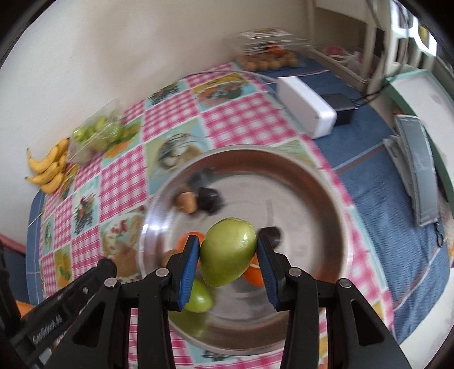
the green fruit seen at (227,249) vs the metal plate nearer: the green fruit
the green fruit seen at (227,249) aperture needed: 1.4 inches
